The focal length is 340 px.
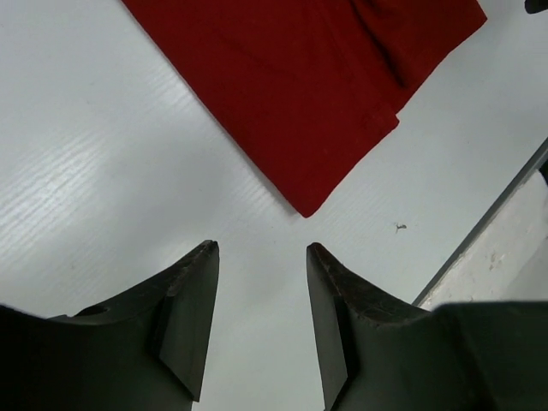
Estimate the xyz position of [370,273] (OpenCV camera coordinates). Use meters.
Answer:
(0.085, 0.057, 0.302)

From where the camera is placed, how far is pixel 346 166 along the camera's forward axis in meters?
0.270

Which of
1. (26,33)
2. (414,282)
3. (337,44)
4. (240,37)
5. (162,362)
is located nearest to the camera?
(162,362)

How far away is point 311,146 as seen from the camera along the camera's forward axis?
257mm

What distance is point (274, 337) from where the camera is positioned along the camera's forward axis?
0.271 meters

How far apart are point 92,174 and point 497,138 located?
0.379 m

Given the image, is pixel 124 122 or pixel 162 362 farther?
pixel 124 122

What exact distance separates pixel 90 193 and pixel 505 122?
1.299ft

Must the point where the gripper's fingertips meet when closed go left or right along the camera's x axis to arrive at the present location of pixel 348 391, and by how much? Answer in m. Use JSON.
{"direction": "right", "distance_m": 0.022}

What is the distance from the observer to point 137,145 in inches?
8.41

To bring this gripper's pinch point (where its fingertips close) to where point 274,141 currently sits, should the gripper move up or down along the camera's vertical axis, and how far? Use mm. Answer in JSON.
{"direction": "up", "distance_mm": 66}

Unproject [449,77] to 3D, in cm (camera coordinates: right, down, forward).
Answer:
(16.4, -12.5, 31.3)

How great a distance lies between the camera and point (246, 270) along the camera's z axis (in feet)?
0.832

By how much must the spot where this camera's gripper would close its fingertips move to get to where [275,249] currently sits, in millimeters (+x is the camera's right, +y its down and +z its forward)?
(5, 14, 112)

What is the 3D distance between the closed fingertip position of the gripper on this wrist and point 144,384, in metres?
0.087

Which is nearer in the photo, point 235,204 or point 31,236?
point 31,236

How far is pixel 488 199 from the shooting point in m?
0.355

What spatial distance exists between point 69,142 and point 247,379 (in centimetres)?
21.3

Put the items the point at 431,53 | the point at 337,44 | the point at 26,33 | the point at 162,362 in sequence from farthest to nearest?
the point at 431,53
the point at 337,44
the point at 26,33
the point at 162,362

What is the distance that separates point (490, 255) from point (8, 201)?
42.5cm

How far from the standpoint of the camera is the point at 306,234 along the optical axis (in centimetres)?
27.1

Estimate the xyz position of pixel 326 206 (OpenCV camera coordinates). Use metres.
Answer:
(0.041, -0.003, 0.276)

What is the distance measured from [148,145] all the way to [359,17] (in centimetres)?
19.0

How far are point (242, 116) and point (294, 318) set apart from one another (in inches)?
6.53

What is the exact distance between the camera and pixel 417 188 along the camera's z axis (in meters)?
0.313

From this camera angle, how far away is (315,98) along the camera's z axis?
254 millimetres
